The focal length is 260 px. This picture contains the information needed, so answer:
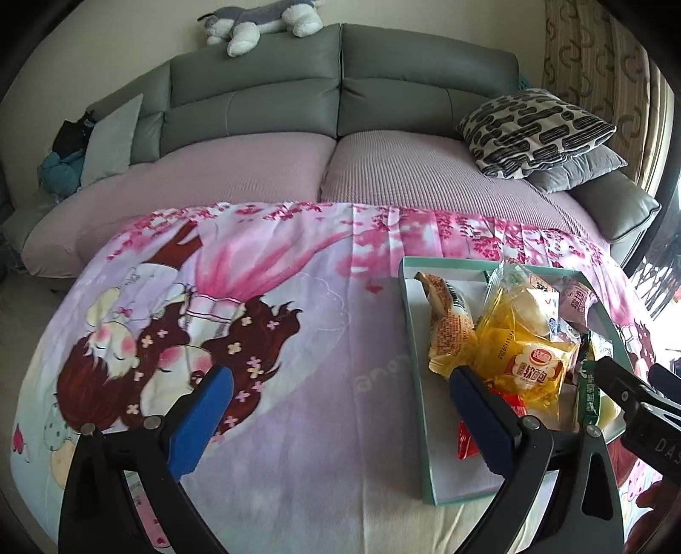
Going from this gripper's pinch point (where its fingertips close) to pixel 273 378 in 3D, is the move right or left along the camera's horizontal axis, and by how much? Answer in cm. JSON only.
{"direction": "left", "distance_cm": 5.5}

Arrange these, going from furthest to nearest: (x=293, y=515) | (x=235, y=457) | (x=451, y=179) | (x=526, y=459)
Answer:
1. (x=451, y=179)
2. (x=235, y=457)
3. (x=293, y=515)
4. (x=526, y=459)

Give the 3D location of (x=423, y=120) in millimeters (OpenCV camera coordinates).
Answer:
(294, -605, 738)

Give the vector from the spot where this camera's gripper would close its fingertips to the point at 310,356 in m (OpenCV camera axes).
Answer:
(-0.026, 0.020, 0.093)

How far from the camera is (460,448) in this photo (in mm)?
127

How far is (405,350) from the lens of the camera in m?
0.23

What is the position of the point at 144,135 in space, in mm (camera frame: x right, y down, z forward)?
(-881, -710, 766)

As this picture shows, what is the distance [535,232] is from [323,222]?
1.237 ft

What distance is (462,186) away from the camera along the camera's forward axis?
45.1 centimetres

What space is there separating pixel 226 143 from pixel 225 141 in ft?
0.14

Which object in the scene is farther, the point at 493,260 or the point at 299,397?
the point at 493,260

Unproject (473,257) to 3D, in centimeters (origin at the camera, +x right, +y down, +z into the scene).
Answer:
(17.4, -4.7, 30.8)

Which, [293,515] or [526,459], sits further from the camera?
[293,515]

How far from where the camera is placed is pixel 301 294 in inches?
10.72

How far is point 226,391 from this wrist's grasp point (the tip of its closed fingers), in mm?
58

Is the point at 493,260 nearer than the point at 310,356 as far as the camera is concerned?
No

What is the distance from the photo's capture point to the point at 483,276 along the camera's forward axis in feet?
0.91

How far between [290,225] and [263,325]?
0.16 metres

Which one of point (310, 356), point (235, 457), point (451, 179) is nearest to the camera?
point (235, 457)

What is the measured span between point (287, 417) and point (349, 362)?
71 millimetres

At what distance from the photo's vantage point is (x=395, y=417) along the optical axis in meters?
0.19

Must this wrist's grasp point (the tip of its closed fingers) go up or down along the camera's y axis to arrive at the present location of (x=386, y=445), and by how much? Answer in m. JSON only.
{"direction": "down", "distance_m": 0.079}

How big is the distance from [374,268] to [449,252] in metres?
0.10

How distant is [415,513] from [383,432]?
7.2cm

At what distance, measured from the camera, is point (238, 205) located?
0.40 meters

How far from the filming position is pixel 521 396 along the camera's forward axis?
0.462 feet

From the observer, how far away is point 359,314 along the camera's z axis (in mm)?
253
